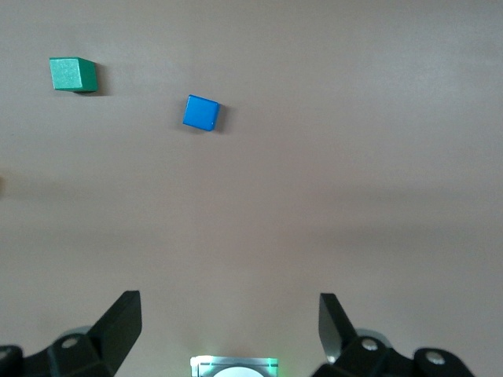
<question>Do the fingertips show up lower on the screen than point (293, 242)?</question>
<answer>Yes.</answer>
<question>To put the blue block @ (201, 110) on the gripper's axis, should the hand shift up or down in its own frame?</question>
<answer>Move the gripper up.</answer>
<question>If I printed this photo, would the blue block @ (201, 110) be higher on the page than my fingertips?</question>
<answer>Yes.</answer>
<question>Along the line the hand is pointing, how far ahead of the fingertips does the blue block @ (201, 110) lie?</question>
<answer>36.2 centimetres more.</answer>
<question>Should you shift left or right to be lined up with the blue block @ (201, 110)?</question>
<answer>Should be left.</answer>
